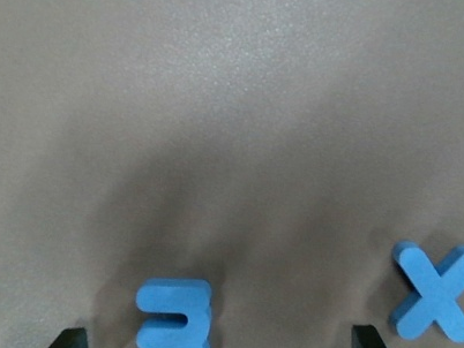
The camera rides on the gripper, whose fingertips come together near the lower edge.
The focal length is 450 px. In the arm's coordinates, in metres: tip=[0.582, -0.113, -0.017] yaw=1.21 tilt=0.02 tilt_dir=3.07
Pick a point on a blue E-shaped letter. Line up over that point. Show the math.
Blue E-shaped letter: at (174, 335)
Going straight down, the gripper lands at: (221, 332)
Error right in the image: about -0.013 m
Error up in the image: about 0.010 m
Image right, in the arm's axes = (cos(yaw), sin(yaw)) = (cos(1.21), sin(1.21)) = (0.353, 0.936)
Image up, in the arm's axes = (-sin(yaw), cos(yaw)) = (-0.936, 0.353)
Move = error right * image right + error up * image up = -0.013 * (0.353, 0.936) + 0.010 * (-0.936, 0.353) = (-0.014, -0.009) m
New position = tip + move = (0.582, -0.113) + (-0.014, -0.009) = (0.568, -0.122) m
Distance to move = sqrt((-0.014)^2 + (-0.009)^2) = 0.017 m
Lined up already (within 0.02 m)? 0.017 < 0.02, so yes
